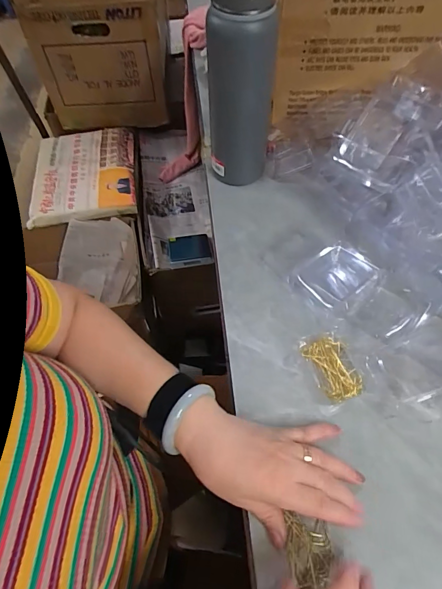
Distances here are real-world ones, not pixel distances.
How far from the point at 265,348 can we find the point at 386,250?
0.651ft

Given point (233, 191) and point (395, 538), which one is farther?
point (233, 191)

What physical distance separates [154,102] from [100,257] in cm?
48.6

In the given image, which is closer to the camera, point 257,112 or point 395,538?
point 395,538

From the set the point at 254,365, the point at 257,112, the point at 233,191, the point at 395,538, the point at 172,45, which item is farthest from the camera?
the point at 172,45

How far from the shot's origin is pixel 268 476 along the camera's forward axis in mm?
298

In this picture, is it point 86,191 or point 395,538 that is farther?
point 86,191

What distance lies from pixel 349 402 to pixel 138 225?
79.3 cm

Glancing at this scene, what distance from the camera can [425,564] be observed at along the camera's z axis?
0.309 metres

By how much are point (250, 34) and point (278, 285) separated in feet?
0.935

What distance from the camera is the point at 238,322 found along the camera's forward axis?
1.427 feet

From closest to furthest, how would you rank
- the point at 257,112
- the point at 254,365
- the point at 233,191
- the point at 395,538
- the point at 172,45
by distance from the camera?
the point at 395,538 < the point at 254,365 < the point at 257,112 < the point at 233,191 < the point at 172,45

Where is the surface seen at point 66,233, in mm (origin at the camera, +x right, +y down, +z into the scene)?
(-415, -163, 980)

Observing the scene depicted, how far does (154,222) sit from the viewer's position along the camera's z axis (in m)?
1.034

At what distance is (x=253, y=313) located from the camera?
0.442m

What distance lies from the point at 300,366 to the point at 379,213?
227mm

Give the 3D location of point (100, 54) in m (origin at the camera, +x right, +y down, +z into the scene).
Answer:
(-0.323, -0.645, 0.981)

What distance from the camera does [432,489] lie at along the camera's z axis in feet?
1.104

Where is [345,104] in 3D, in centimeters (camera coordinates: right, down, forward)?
(18.8, -28.8, 55.4)

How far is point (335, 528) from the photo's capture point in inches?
12.65

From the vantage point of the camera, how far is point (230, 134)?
0.527 meters

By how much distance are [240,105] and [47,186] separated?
2.311 ft

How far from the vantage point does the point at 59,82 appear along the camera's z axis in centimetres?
103.6
